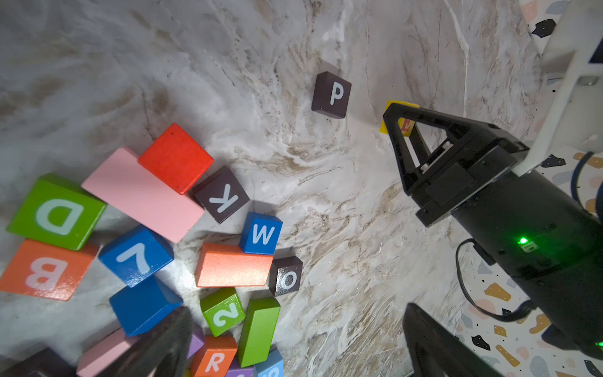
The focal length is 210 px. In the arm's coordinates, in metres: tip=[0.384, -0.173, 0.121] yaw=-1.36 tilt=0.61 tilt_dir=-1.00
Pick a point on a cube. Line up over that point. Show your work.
Cube: pixel (220, 194)
Where the gripper would land: (230, 230)
Gap right in the picture ≈ -0.008 m
Gap up in the picture ≈ 0.034 m
Picture right, in the arm's axes = (cos(yaw), sin(yaw)) = (cos(-1.36), sin(-1.36)) = (0.209, -0.978)
Picture up, in the arm's axes = (-sin(yaw), cos(yaw)) = (0.978, 0.209)
Move = gap right · picture right + gap up · picture up = -0.008 · (0.209, -0.978) + 0.034 · (0.978, 0.209) = (0.032, 0.015) m
Target = tip + move = (0.384, -0.173) + (0.032, 0.015) = (0.416, -0.158) m
Length of the move = √(0.032² + 0.015²) = 0.035 m
Lined up already (within 0.02 m)? 0.035 ≥ 0.02, so no
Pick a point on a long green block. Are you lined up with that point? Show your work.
Long green block: pixel (262, 309)
Where the gripper would land: (230, 230)
Gap right in the picture ≈ 0.020 m
Gap up in the picture ≈ -0.077 m
Picture right, in the arm's axes = (cos(yaw), sin(yaw)) = (cos(-1.36), sin(-1.36)) = (0.209, -0.978)
Picture up, in the arm's axes = (-sin(yaw), cos(yaw)) = (0.978, 0.209)
Move = gap right · picture right + gap up · picture up = 0.020 · (0.209, -0.978) + (-0.077) · (0.978, 0.209) = (-0.071, -0.036) m
Target = tip + move = (0.384, -0.173) + (-0.071, -0.036) = (0.313, -0.209) m
Length of the move = √((-0.071)² + (-0.036)²) = 0.080 m
Lined up (within 0.02 m)? 0.080 ≥ 0.02, so no
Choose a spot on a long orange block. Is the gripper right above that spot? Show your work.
Long orange block: pixel (227, 267)
Where the gripper would land: (230, 230)
Gap right in the picture ≈ -0.008 m
Gap up in the picture ≈ -0.024 m
Picture right, in the arm's axes = (cos(yaw), sin(yaw)) = (cos(-1.36), sin(-1.36)) = (0.209, -0.978)
Picture up, in the arm's axes = (-sin(yaw), cos(yaw)) = (0.978, 0.209)
Move = gap right · picture right + gap up · picture up = -0.008 · (0.209, -0.978) + (-0.024) · (0.978, 0.209) = (-0.025, 0.003) m
Target = tip + move = (0.384, -0.173) + (-0.025, 0.003) = (0.359, -0.170) m
Length of the move = √((-0.025)² + 0.003²) = 0.025 m
Lined up (within 0.02 m)? 0.025 ≥ 0.02, so no
